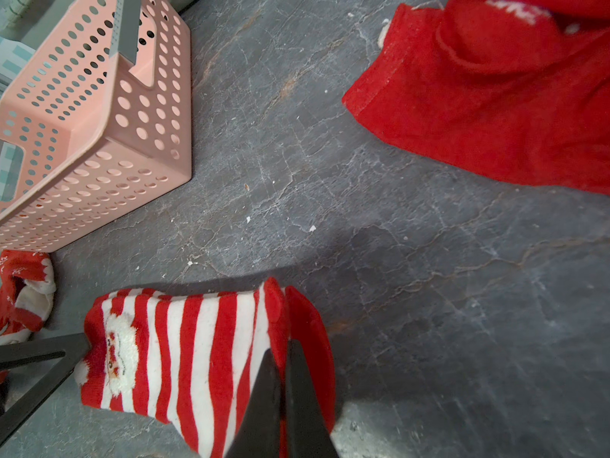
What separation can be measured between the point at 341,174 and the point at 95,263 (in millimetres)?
291

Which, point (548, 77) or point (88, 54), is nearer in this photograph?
point (548, 77)

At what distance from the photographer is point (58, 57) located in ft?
0.938

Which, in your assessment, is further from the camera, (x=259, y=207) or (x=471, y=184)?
(x=259, y=207)

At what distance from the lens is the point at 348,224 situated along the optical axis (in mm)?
160

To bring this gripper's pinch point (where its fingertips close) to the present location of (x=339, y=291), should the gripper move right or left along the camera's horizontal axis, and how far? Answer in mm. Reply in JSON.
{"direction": "right", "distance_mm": 29}

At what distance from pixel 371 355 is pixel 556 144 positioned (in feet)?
0.402

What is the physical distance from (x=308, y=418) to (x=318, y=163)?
14.2 centimetres

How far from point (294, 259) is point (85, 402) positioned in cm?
22.7

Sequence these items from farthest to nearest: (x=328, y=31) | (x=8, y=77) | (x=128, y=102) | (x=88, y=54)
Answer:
(x=8, y=77), (x=88, y=54), (x=328, y=31), (x=128, y=102)

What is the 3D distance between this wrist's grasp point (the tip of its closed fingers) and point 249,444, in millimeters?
38

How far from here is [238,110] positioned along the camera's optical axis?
0.223m

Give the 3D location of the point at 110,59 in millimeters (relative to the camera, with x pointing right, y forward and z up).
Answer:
(-139, 166, 113)

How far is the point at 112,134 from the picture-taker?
156 mm

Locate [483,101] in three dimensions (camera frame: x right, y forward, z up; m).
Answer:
(0.087, 0.135, 0.059)

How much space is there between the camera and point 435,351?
13.0cm

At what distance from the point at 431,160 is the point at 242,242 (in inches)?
5.20

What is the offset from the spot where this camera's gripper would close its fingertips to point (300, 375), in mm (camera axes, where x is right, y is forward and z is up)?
(8, -17, 7)

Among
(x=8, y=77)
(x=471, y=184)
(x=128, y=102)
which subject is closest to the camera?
(x=471, y=184)

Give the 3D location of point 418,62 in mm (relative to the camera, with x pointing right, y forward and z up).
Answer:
(65, 153, 90)

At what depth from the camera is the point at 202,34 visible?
274mm

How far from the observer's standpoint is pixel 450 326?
0.130m

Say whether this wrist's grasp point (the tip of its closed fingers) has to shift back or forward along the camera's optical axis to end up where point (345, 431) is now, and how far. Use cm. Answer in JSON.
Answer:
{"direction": "forward", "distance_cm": 4.0}

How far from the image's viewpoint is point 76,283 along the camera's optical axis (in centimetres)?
27.8

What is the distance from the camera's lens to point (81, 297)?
0.267 m

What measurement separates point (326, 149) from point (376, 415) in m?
0.146

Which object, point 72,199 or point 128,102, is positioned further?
point 72,199
